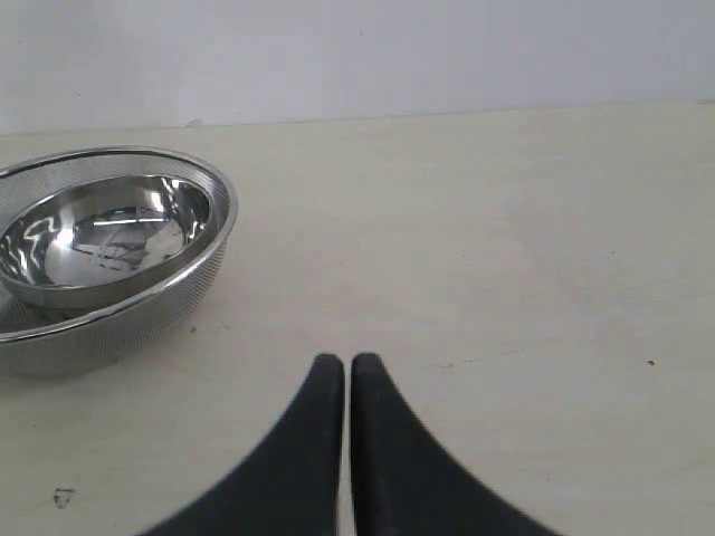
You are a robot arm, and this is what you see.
- how far between pixel [114, 70] and pixel [311, 128]
I need it in mm. Tell me briefly.
- About 232 mm.
- What's the camera depth reading for the bowls at pixel [106, 239]? I need it in mm. Tell me briefly.
- It's about 405 mm away.
- Find the difference in distance from the camera, pixel [311, 128] versus pixel [661, 401]. I need it in mm. Tell me briefly.
- By about 352 mm.
- How much distance separates the camera from pixel [114, 70]? I need it in mm. Tell me briefly.
- Looks like 637 mm.
- Let me know the depth of pixel [504, 35]. I need it in mm. Tell me briefly.
- It's 611 mm away.
- Is pixel [43, 40] out past 1000 mm from the camera?
- No
- How far does pixel [427, 267] lie from the point of view of this shot? I need it in mm. Tell me briefly.
- That's 428 mm.
- Give the depth of pixel [474, 289] relative to the camera. I need it in mm. Tell me briefly.
- That's 402 mm.
